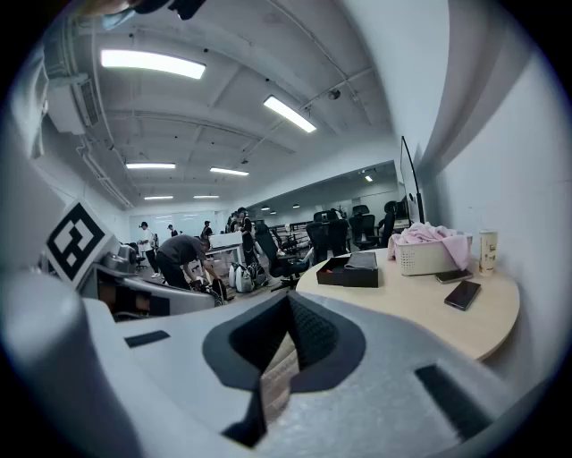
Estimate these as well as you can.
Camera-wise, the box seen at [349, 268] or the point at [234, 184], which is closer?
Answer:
the box seen at [349, 268]
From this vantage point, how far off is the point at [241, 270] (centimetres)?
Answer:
210.7 centimetres
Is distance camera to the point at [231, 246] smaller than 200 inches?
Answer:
yes
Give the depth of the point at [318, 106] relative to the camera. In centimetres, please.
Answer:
211.1 centimetres
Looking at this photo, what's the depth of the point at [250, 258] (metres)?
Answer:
2.740 metres
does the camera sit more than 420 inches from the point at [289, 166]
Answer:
no
